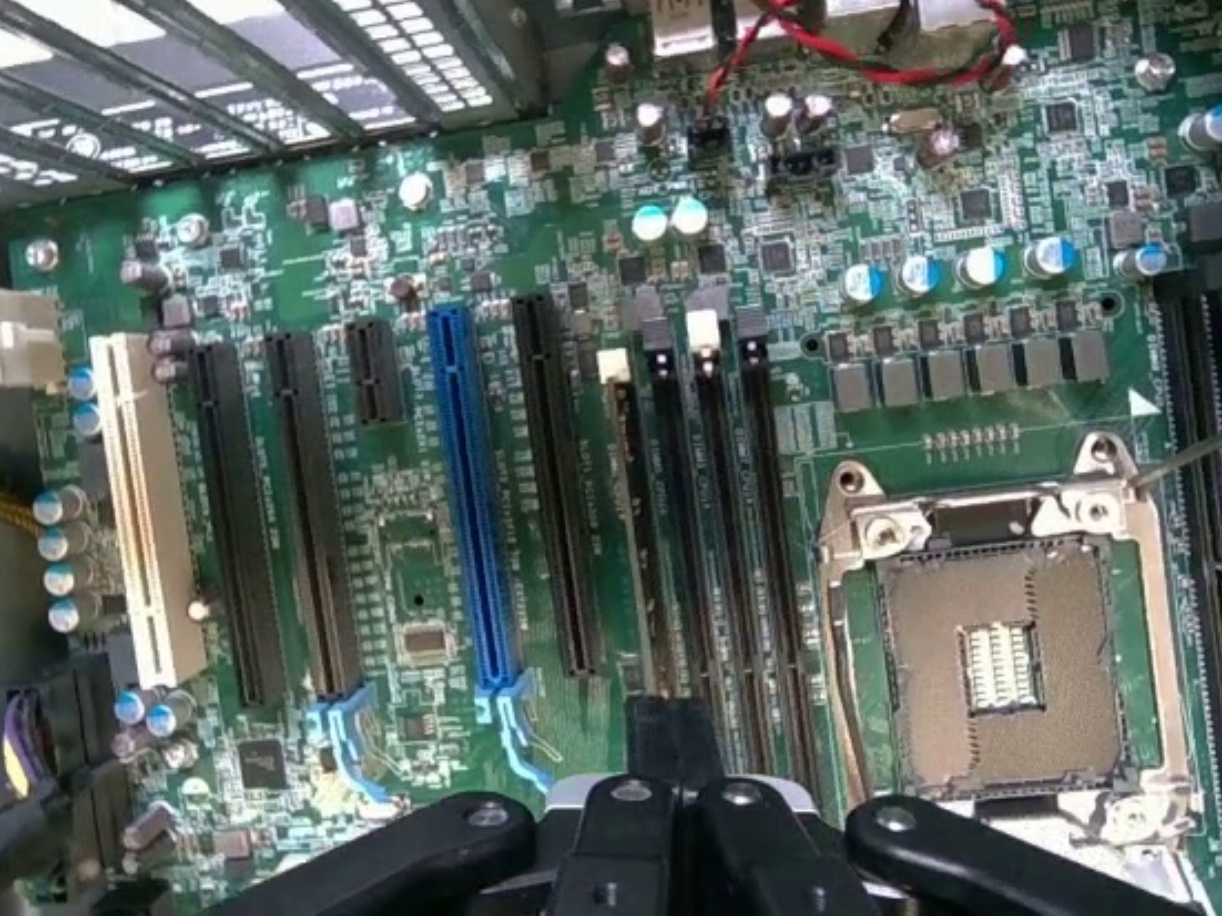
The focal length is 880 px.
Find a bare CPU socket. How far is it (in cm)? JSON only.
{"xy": [999, 659], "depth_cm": 20.1}
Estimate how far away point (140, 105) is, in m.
0.173
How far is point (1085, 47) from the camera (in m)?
0.194
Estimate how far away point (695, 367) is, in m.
0.197
